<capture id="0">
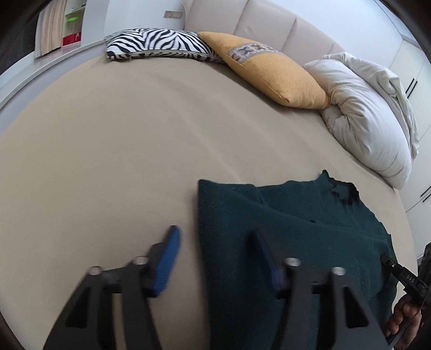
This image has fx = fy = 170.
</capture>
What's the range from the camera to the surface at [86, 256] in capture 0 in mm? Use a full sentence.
Seen from the camera, the surface at [86, 256] in capture 0 lies at a depth of 86 millimeters.
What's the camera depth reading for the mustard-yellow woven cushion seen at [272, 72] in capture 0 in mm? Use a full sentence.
The camera is separated from the mustard-yellow woven cushion seen at [272, 72] in capture 0 by 294 millimeters.
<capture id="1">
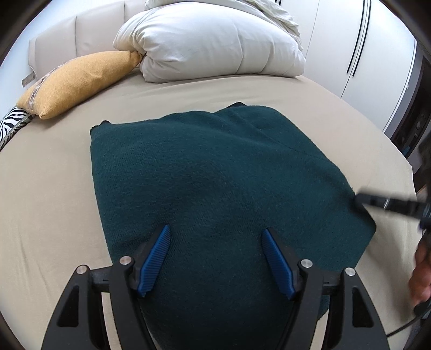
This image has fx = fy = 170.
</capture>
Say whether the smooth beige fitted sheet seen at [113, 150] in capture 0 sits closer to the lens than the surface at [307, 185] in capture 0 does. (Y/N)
Y
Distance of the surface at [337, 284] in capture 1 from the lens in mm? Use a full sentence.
The surface at [337, 284] in capture 1 appears at a camera distance of 54 millimeters.
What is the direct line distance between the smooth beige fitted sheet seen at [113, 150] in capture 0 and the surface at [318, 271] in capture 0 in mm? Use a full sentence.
distance from the smooth beige fitted sheet seen at [113, 150] in capture 0 to the surface at [318, 271] in capture 0 is roughly 192 millimeters
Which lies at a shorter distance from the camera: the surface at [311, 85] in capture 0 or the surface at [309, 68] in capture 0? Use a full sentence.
Comparing the surface at [311, 85] in capture 0 with the surface at [309, 68] in capture 0, the nearer to the camera is the surface at [311, 85] in capture 0.
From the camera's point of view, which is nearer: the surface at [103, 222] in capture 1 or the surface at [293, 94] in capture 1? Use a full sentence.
For the surface at [103, 222] in capture 1 versus the surface at [293, 94] in capture 1, closer to the camera is the surface at [103, 222] in capture 1.
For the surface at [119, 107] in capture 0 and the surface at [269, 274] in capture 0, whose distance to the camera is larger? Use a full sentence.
Given the surface at [119, 107] in capture 0 and the surface at [269, 274] in capture 0, the farther one from the lens is the surface at [119, 107] in capture 0.
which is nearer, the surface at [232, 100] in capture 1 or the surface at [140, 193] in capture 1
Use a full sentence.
When the surface at [232, 100] in capture 1 and the surface at [140, 193] in capture 1 are compared by distance to the camera, the closer is the surface at [140, 193] in capture 1.
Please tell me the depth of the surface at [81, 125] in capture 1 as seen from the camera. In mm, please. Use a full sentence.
The distance from the camera to the surface at [81, 125] in capture 1 is 212 millimeters.
